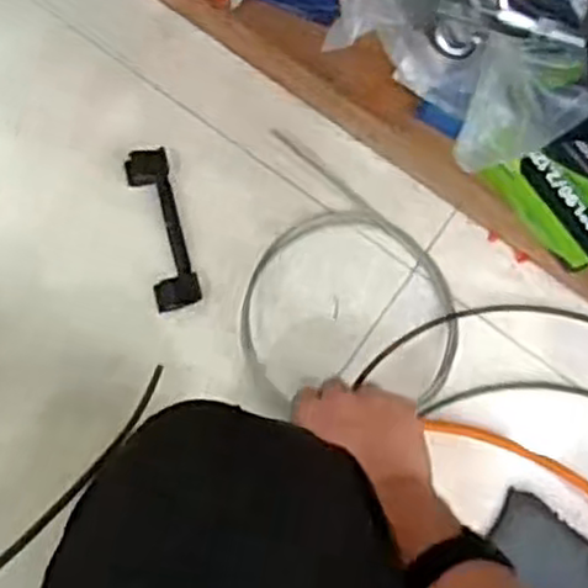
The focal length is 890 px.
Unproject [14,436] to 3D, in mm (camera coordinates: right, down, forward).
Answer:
(-218, 111, 706)

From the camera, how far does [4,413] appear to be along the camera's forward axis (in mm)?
708

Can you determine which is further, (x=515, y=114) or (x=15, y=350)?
(x=15, y=350)

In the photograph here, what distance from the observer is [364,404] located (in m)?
0.624

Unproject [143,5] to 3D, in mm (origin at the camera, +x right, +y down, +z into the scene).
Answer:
(-126, -242, 732)

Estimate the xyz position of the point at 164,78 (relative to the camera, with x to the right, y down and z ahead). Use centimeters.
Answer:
(-10.8, -18.0, 73.2)

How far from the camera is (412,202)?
73.1 cm

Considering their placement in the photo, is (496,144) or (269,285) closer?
(496,144)

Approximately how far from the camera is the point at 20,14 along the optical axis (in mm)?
742

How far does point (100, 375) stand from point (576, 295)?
0.384 meters

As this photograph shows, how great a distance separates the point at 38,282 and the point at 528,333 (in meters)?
0.397

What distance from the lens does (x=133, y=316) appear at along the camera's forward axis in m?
0.717

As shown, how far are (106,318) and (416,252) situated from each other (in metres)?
0.254

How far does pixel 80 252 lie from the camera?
0.723m

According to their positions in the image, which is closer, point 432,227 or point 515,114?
point 515,114

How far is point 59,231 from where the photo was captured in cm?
72.6

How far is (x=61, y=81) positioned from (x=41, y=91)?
18mm

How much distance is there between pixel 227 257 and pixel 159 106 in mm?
139

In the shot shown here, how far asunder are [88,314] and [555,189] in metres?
0.373

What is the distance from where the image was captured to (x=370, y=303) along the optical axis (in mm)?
718

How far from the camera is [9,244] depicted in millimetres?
726
